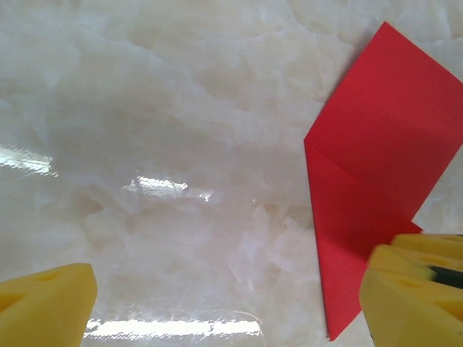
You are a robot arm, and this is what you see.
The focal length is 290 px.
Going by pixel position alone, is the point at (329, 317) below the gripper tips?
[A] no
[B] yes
[B] yes
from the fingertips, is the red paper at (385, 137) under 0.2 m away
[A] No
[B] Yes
[B] Yes
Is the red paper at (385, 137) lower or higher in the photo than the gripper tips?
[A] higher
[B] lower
[A] higher
